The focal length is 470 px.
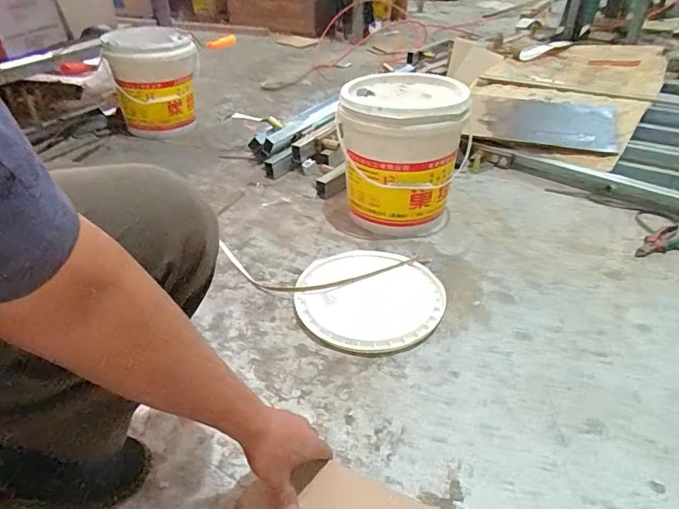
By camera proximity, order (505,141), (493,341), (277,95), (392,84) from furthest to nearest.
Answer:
(277,95)
(505,141)
(392,84)
(493,341)

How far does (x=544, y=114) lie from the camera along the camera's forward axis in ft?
4.61

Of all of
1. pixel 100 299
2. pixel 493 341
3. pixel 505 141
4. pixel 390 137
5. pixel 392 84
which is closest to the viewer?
pixel 100 299

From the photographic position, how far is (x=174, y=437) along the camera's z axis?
0.66 metres

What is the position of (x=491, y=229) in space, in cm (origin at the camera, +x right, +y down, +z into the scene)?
(35.7, -5.9, 112.3)

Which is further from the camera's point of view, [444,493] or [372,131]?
[372,131]

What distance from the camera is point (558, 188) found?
1260 mm

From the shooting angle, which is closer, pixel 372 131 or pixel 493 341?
pixel 493 341

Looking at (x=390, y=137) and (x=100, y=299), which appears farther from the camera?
(x=390, y=137)

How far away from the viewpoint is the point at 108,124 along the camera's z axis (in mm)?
1698

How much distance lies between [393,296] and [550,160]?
2.403ft

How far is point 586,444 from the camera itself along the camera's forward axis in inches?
26.09

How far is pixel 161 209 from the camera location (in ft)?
1.35

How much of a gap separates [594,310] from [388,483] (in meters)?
0.53

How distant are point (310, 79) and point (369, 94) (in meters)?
1.17

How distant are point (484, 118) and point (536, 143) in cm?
16.6

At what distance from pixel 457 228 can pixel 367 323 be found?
425 millimetres

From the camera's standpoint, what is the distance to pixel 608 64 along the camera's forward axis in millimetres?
1706

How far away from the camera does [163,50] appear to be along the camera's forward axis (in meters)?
1.48

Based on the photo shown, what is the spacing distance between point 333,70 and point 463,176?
3.863 ft

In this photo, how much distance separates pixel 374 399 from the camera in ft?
2.35

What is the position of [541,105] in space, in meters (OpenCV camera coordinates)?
(0.613, -0.453, 1.454)

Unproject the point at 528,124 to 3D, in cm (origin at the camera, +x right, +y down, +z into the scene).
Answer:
(54.2, -37.2, 137.3)
